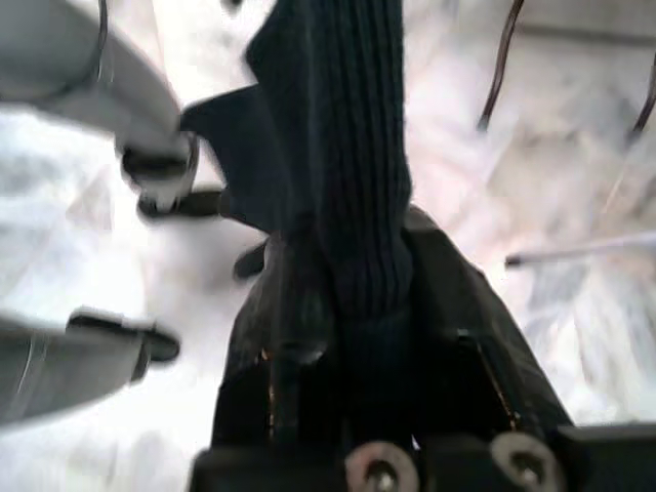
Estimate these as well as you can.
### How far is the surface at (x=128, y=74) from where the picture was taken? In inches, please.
Roughly 14.4 inches.

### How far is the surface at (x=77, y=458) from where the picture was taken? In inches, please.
Roughly 29.7 inches.

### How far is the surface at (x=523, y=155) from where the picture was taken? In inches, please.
Roughly 41.1 inches.

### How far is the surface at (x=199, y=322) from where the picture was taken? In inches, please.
Roughly 32.7 inches.

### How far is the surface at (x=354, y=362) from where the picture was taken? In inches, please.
Roughly 2.5 inches.

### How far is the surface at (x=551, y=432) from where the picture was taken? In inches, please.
Roughly 2.5 inches.

